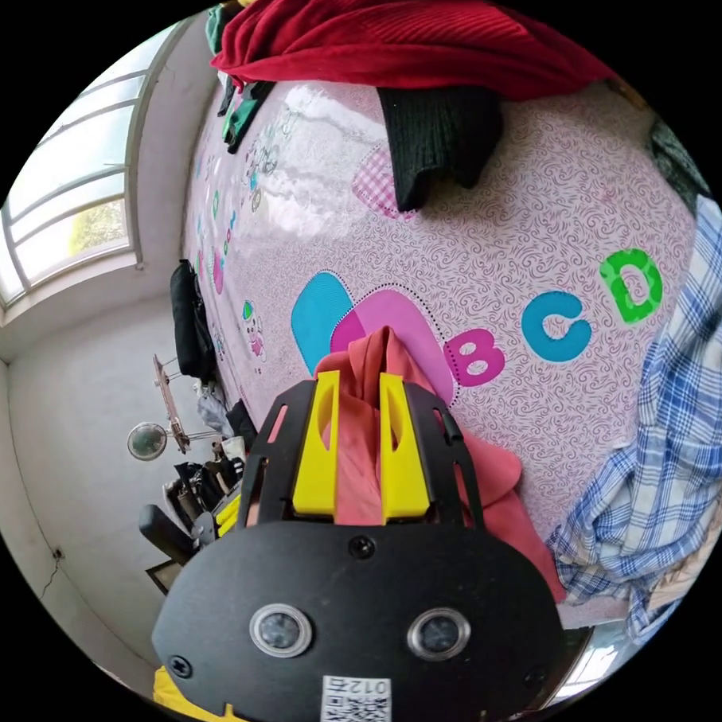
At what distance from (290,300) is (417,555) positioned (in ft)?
1.08

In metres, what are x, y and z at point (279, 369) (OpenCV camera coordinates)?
(-0.151, 0.015, 0.400)

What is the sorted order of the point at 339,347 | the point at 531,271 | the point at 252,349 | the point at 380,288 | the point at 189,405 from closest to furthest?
the point at 531,271 < the point at 380,288 < the point at 339,347 < the point at 252,349 < the point at 189,405

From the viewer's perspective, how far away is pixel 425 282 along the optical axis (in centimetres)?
16.7

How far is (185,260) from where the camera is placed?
3.309 feet

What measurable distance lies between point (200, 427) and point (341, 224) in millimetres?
2048

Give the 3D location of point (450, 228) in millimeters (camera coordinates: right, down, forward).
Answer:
(65, -95, 139)

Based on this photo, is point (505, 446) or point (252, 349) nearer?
point (505, 446)

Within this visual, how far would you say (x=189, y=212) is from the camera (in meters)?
1.00

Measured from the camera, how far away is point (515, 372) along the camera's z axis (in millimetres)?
134

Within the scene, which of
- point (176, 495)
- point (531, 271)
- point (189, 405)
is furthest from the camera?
point (189, 405)

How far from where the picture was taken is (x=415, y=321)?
7.16 inches

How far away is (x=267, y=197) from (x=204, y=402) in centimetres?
129.6

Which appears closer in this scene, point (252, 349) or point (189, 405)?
point (252, 349)

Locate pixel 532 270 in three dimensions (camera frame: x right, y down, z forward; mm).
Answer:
(107, -58, 109)

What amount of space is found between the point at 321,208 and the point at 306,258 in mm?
66

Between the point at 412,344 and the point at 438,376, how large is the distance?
35 millimetres

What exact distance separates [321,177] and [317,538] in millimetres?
307

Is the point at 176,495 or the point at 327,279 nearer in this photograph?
the point at 327,279

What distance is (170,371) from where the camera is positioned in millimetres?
1442

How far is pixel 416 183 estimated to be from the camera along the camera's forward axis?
11.2 cm

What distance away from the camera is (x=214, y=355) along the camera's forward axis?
0.99 metres

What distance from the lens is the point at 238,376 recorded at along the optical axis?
678 mm
